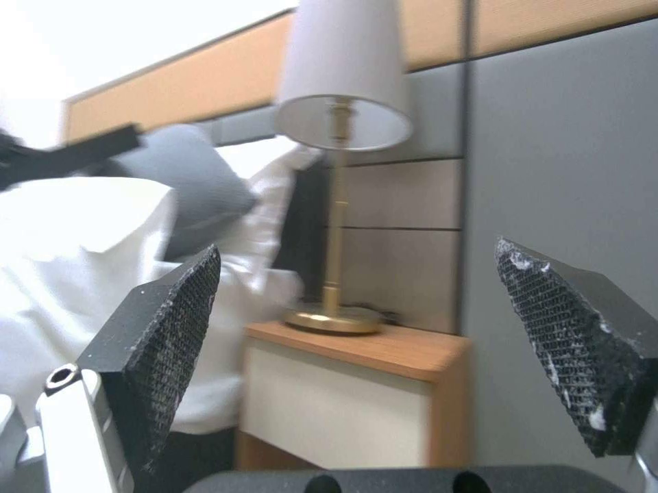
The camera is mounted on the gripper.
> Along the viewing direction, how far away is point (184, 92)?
49.0 in or so.
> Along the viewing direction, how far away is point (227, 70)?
45.5 in or so.
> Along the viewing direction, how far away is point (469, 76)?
30.0 in or so.
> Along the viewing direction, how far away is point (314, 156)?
34.3 in or so.
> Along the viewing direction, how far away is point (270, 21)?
42.9 in or so.
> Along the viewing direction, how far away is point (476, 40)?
30.2 in or so.
